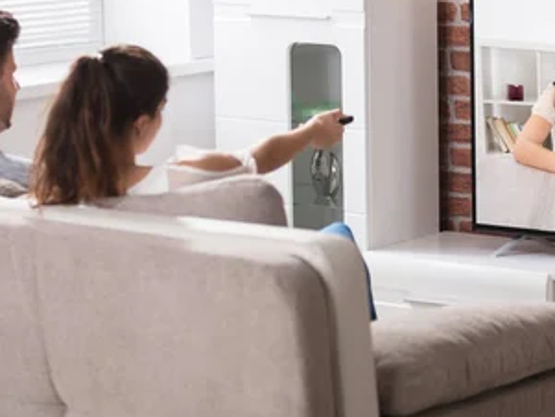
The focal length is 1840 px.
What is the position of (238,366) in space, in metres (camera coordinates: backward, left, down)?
(-3.13, 0.07, 0.27)

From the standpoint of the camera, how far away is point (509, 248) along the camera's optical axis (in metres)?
5.43

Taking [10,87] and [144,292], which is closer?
[144,292]

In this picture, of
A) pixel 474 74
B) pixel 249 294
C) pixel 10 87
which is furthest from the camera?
pixel 474 74

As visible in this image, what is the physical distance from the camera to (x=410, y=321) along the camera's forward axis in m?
3.44

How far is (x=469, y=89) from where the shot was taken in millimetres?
5703

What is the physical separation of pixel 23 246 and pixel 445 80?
2.60 m

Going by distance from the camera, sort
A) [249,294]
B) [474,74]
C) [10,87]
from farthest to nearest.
[474,74]
[10,87]
[249,294]

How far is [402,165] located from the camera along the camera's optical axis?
222 inches

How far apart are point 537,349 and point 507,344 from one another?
8 cm

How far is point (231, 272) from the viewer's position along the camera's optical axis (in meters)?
3.12

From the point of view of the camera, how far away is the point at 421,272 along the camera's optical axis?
17.5 ft

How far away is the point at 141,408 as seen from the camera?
3301mm

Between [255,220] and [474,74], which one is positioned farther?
[474,74]

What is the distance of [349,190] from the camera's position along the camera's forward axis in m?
5.58

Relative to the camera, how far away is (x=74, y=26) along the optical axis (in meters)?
6.28

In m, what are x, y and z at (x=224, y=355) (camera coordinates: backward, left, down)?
(-3.15, 0.09, 0.25)

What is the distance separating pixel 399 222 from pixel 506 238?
332 mm

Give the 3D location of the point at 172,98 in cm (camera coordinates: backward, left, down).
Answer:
(-612, 35, -36)

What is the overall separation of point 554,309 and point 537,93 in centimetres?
181

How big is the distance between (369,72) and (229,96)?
554mm

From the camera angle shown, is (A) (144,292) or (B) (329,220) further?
(B) (329,220)

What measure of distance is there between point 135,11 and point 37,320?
119 inches
